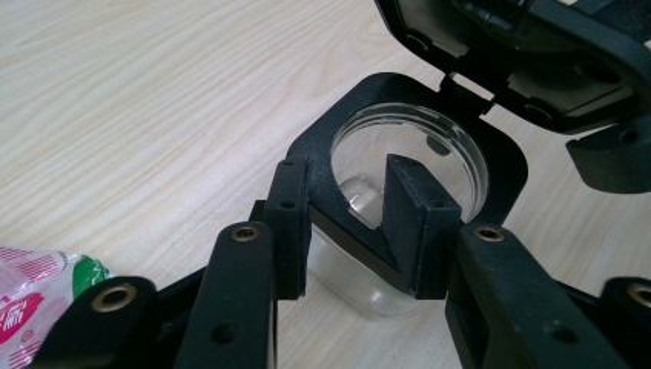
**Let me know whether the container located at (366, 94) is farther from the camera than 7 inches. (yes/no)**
No

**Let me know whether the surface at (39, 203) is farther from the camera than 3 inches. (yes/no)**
Yes

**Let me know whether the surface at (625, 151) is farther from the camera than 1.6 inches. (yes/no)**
Yes

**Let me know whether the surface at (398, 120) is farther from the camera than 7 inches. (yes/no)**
No

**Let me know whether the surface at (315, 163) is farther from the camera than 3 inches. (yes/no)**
Yes

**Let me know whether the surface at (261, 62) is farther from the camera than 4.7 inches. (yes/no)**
Yes

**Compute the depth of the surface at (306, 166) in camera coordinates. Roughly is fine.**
4 inches

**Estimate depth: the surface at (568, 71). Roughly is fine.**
4 inches

